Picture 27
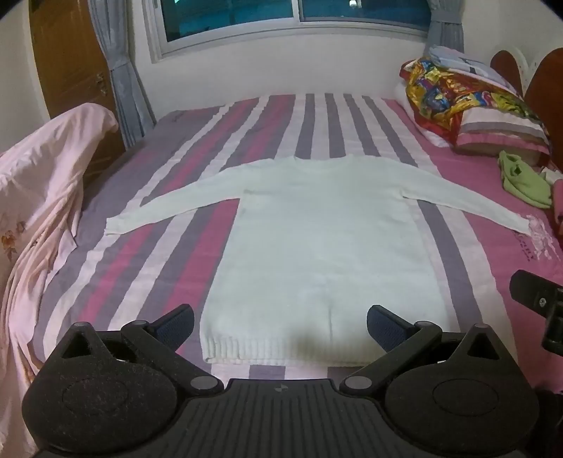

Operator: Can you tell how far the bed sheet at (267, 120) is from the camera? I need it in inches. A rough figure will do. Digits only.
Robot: 40
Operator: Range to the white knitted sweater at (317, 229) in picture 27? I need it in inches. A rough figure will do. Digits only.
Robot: 20
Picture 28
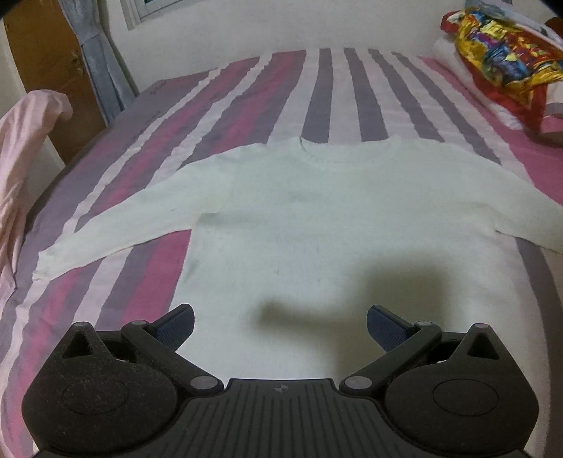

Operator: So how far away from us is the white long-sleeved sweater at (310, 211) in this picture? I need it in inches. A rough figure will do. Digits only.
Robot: 12
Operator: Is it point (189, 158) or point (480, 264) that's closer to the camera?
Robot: point (480, 264)
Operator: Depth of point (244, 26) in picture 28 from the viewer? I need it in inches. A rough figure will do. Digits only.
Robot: 33
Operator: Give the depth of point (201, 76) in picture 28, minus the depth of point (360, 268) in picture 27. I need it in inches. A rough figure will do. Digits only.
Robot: 19
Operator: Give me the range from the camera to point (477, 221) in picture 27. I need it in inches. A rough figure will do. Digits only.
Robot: 19
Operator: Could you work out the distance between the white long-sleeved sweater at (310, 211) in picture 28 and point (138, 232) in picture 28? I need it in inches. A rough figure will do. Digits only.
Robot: 10
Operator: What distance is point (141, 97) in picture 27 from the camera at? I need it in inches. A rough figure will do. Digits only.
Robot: 50
